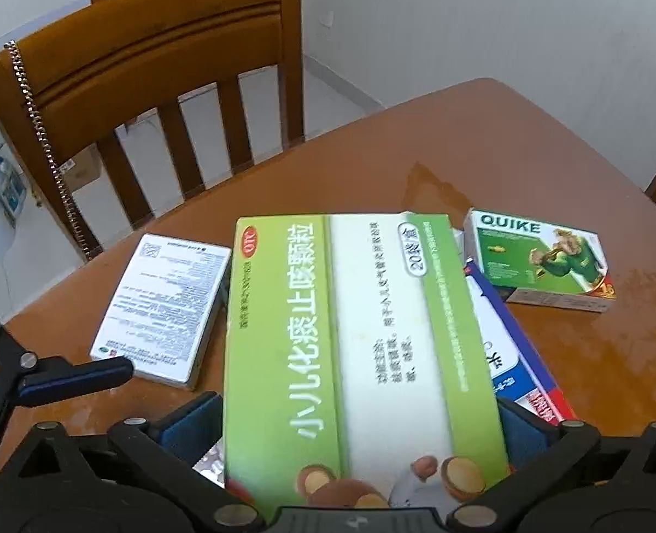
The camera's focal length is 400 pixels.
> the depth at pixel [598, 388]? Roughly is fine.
The depth is 10 inches.
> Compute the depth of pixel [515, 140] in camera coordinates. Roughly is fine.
16 inches, roughly.
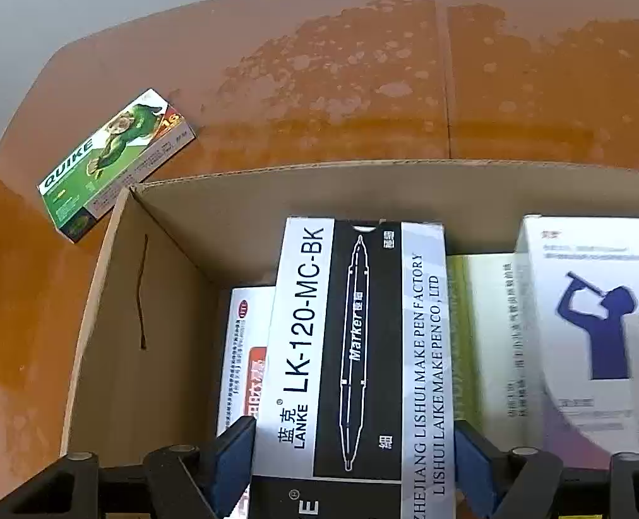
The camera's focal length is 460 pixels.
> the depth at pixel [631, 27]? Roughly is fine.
The depth is 13 inches.
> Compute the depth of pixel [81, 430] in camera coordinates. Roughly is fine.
6 inches, roughly.
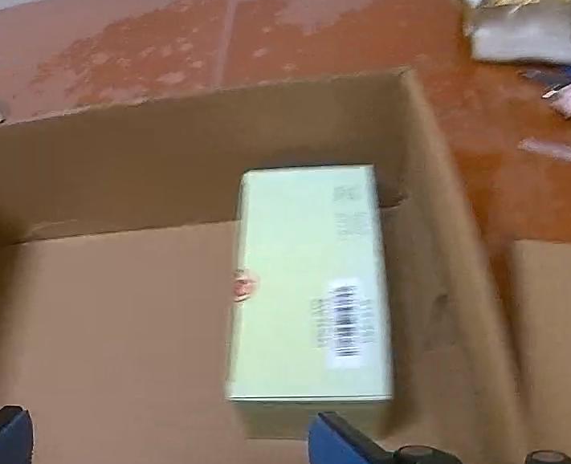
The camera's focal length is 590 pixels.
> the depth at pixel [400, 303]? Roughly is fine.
The depth is 14 inches.
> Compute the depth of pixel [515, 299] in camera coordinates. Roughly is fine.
14 inches, roughly.
